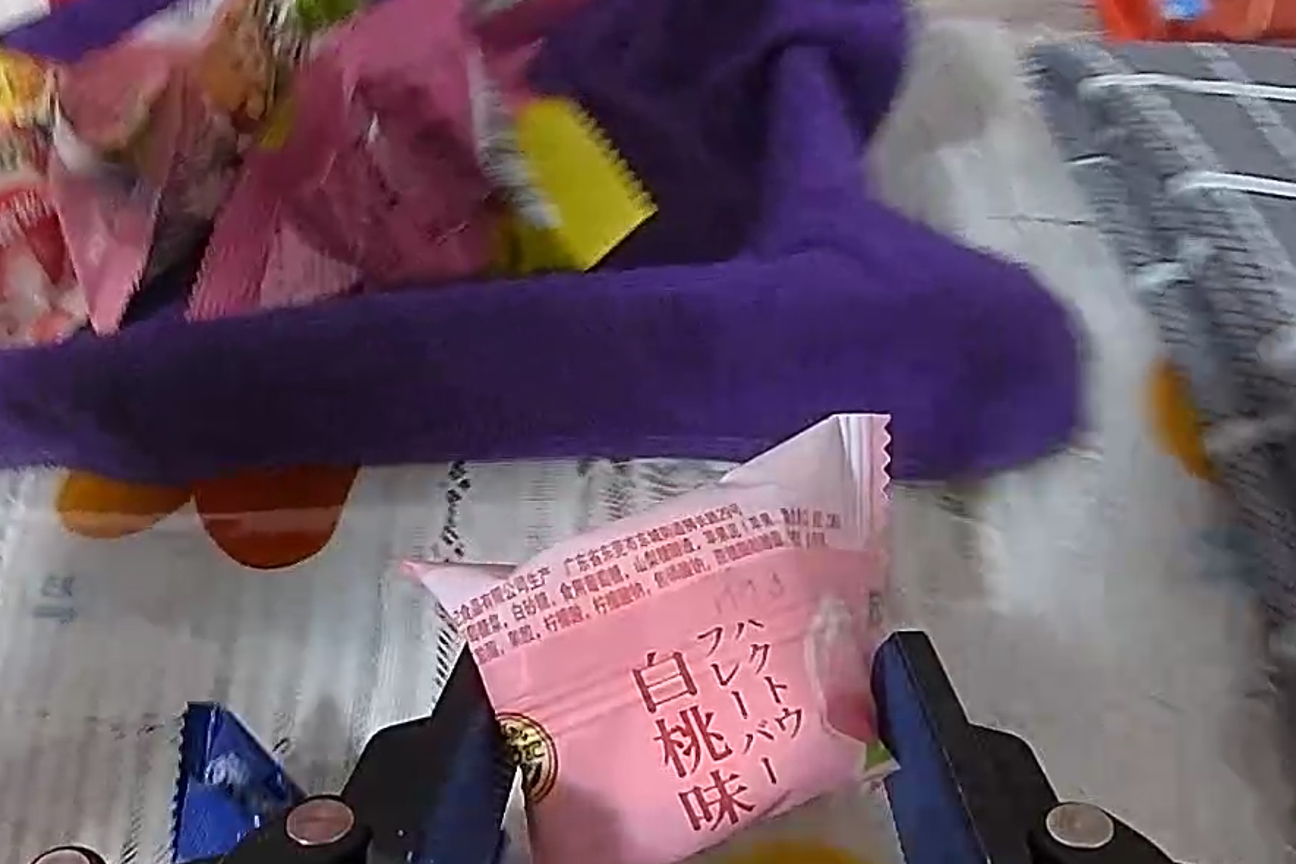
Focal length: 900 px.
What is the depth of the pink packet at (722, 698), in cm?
11.0
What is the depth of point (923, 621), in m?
0.15
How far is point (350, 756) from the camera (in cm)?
14.2
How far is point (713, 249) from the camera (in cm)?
19.2
